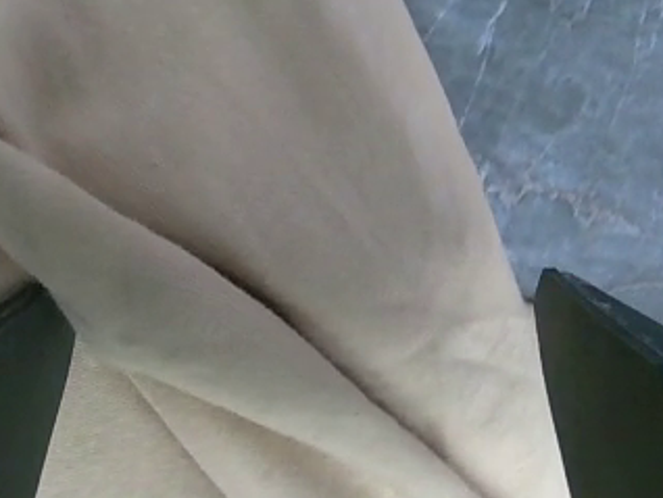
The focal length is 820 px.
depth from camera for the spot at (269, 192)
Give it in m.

0.156

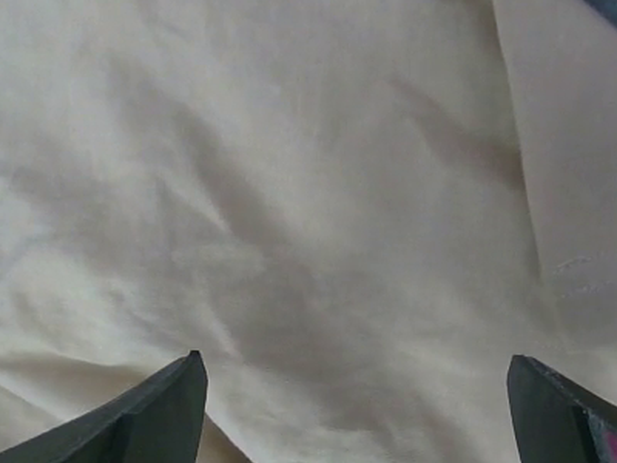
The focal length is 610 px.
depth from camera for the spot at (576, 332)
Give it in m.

0.161

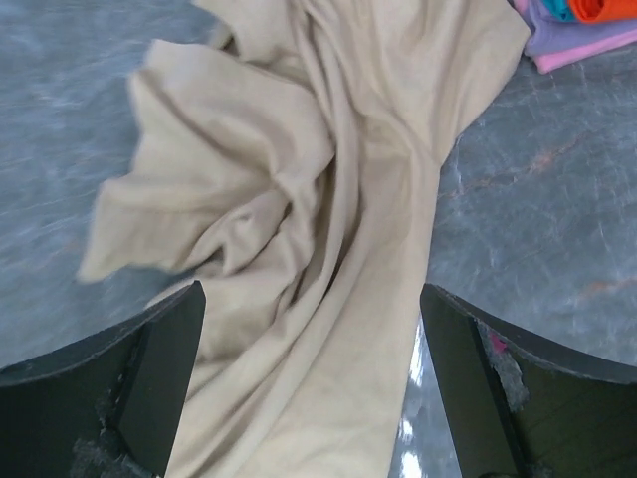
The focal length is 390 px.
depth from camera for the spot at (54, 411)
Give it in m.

0.065

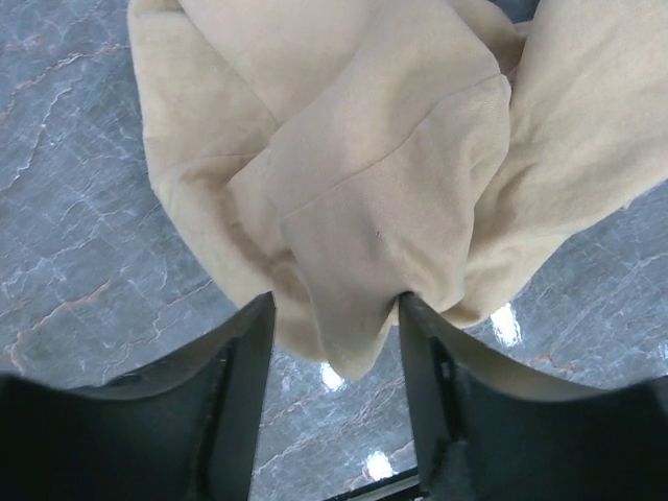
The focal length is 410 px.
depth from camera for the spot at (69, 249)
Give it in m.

0.231

